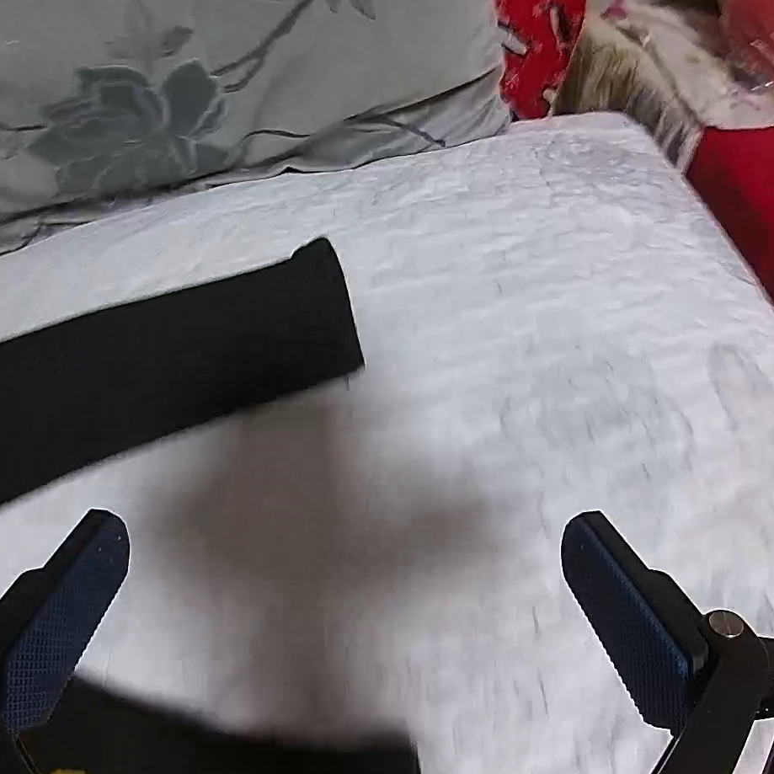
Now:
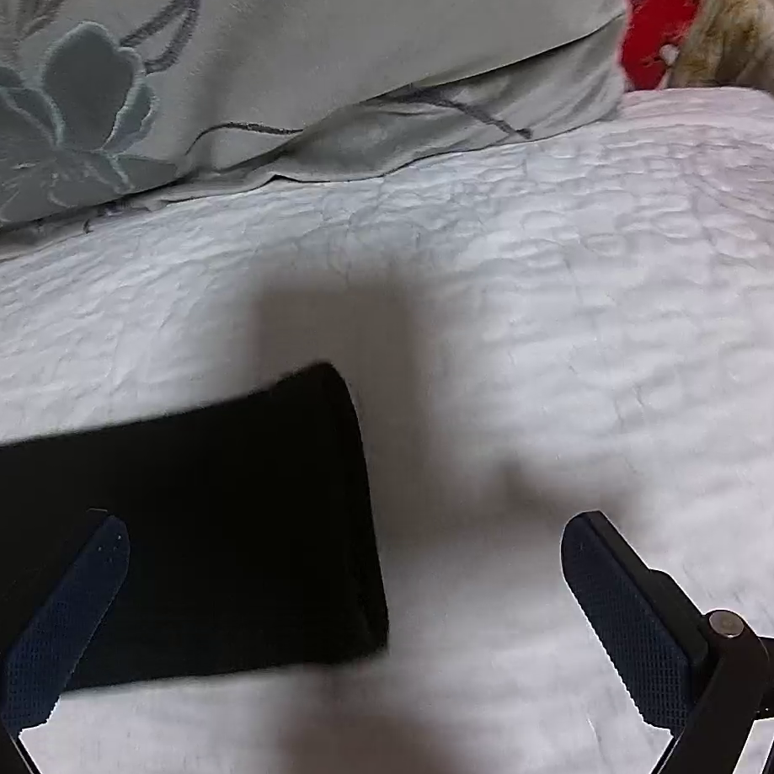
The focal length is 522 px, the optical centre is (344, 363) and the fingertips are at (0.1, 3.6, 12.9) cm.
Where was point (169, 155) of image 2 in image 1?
[227, 145]
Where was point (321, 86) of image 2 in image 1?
[324, 108]
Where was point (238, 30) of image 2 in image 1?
[283, 74]
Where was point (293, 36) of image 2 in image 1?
[312, 79]
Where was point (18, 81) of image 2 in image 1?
[147, 84]
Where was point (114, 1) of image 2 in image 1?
[212, 47]
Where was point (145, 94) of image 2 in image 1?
[221, 105]
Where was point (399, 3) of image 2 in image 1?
[368, 64]
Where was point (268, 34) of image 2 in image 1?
[299, 78]
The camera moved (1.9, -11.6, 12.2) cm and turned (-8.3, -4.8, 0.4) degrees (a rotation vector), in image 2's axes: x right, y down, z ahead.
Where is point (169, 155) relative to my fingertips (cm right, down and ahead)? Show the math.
Same point in image 1: (227, 145)
Lens distortion: too large to triangulate
Estimated depth ≈ 21.4 cm
Right of the camera ≈ -8.0 cm
Down from the camera ≈ -9.5 cm
From the fingertips = (right, down, depth) − fingertips = (-8.0, -9.5, 21.4) − (0.1, 3.6, 12.9) = (-8.1, -13.1, 8.5) cm
Is that point where the fingertips would close? no
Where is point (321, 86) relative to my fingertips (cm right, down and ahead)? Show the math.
Same point in image 1: (324, 108)
Lens distortion: too large to triangulate
Estimated depth ≈ 18.3 cm
Right of the camera ≈ -0.9 cm
Down from the camera ≈ -10.8 cm
From the fingertips = (right, down, depth) − fingertips = (-0.9, -10.8, 18.3) − (0.1, 3.6, 12.9) = (-1.0, -14.4, 5.4) cm
Is that point where the fingertips would close? no
